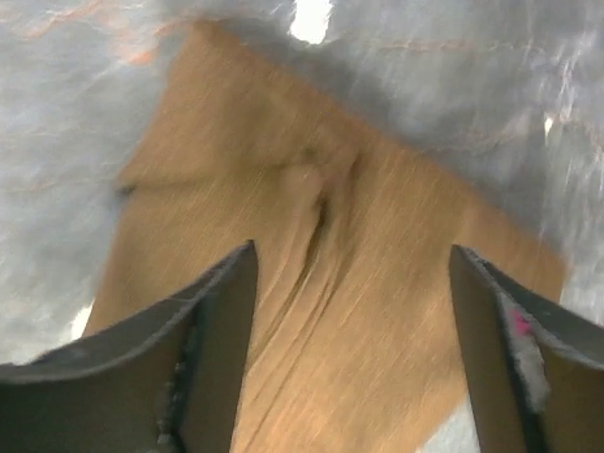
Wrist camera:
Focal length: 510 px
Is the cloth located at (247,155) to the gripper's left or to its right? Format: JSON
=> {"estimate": "left"}
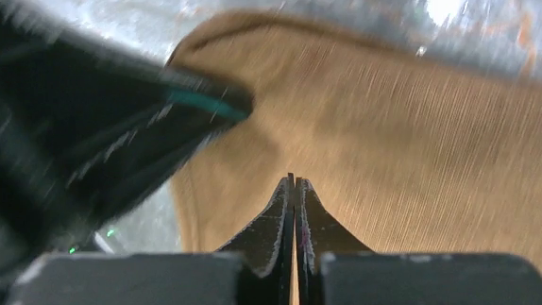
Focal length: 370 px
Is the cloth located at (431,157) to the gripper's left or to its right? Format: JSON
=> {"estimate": "right"}
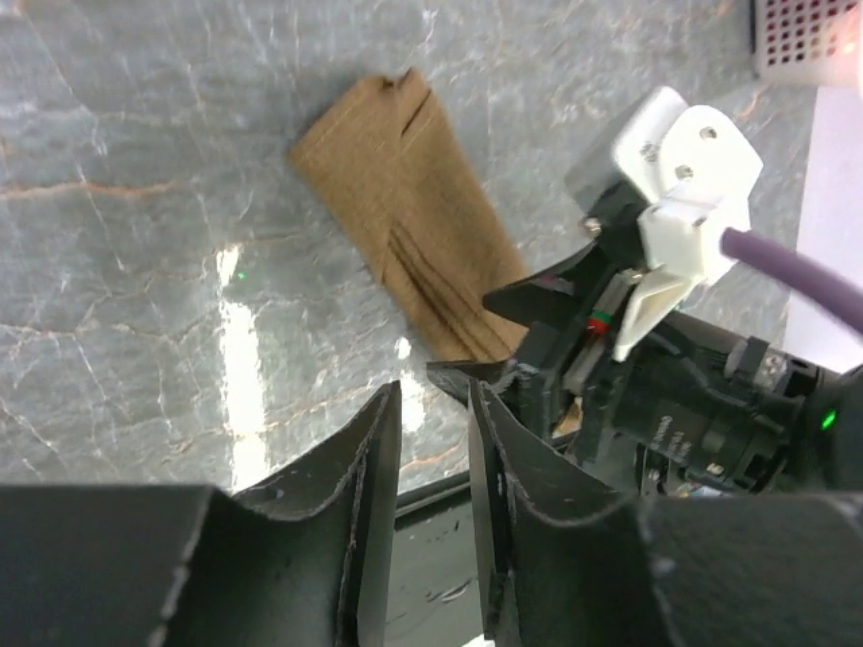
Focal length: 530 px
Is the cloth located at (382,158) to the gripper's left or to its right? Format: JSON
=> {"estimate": "left"}
